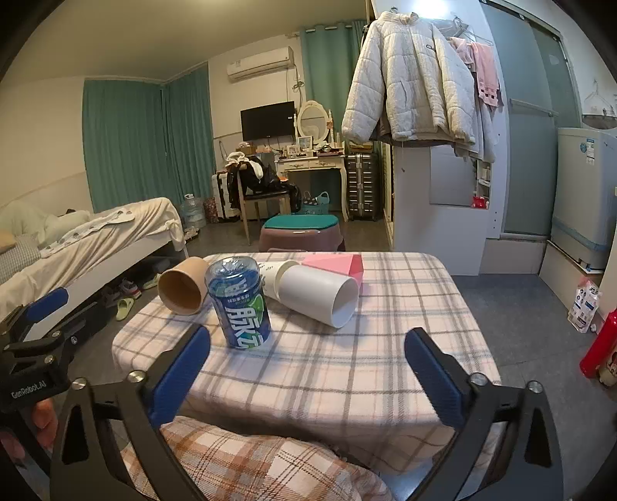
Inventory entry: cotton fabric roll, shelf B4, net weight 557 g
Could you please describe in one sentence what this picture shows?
An open gripper faces a table with a plaid cloth holding a blue printed container and several cylinders, in a lived-in room with a bed, teal curtains and hanging clothes.
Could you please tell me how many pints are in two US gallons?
16 US pints
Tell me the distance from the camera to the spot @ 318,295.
About 302 mm.
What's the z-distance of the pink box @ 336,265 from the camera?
Roughly 377 mm.
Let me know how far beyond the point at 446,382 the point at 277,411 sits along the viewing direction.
Depth difference is 146 mm.
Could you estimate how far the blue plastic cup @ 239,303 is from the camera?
Roughly 267 mm.
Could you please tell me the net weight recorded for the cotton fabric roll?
The recorded net weight is 557 g.
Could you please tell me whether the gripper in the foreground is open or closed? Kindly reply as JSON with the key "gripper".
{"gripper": "open"}
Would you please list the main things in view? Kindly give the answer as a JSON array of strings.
["plaid tablecloth", "blue printed container", "brown cylinder", "white cylinders", "pink object", "bed", "teal curtains", "air conditioner", "dark screen", "oval mirror", "chair", "suitcase", "white puffer jacket", "gripper"]
